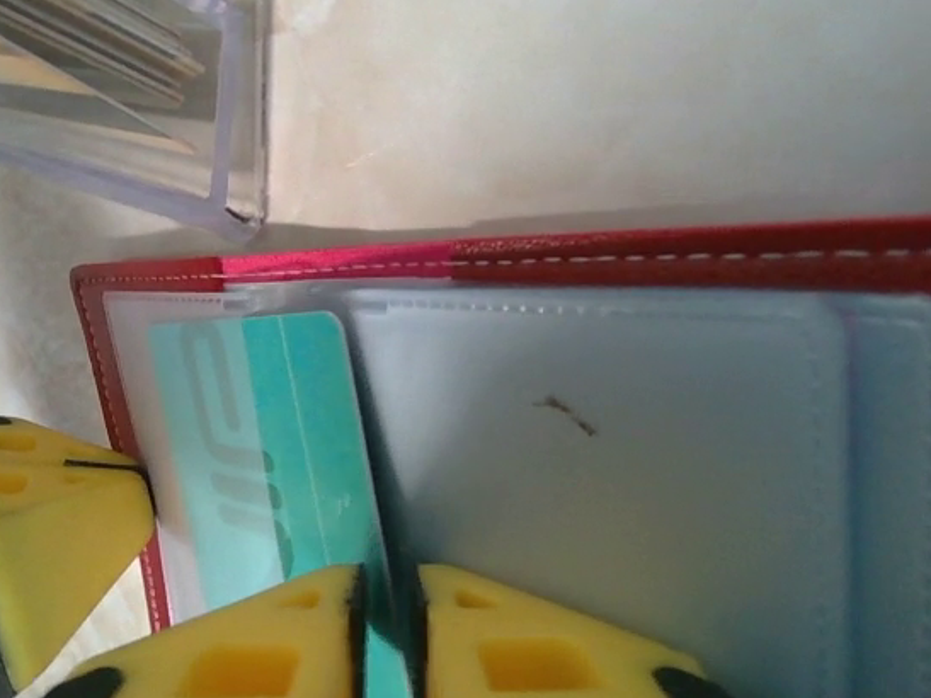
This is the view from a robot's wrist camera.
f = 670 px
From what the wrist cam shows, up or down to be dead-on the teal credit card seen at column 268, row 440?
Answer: up
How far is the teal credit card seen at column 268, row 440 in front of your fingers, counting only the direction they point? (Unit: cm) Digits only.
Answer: 1.9
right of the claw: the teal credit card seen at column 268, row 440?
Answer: Nope.
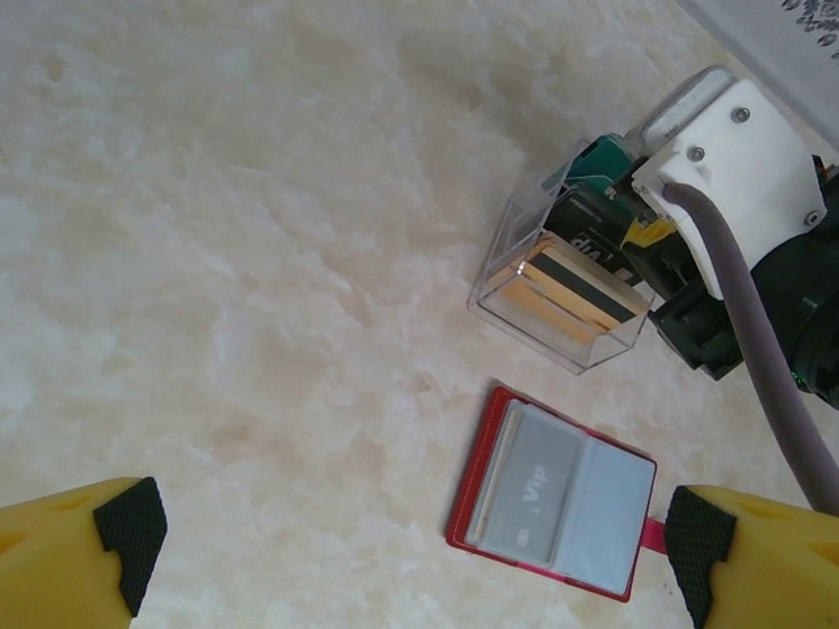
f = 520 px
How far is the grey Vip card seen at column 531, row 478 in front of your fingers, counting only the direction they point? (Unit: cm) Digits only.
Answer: 19.0
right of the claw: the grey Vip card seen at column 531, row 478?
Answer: Yep.
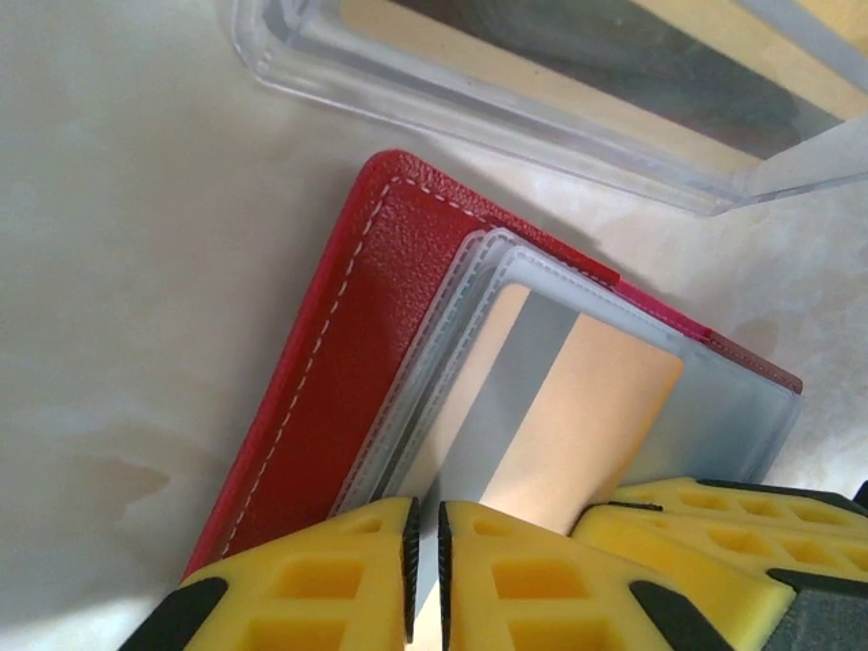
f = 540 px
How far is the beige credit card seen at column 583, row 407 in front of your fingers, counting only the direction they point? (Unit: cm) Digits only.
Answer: 1.7
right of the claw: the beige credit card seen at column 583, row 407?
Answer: Yep.
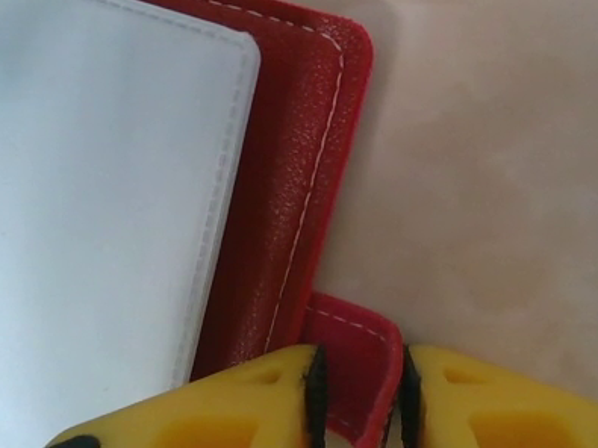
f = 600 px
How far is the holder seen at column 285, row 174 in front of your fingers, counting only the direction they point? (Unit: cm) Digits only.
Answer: 0.6
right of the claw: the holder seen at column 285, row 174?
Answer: Nope.
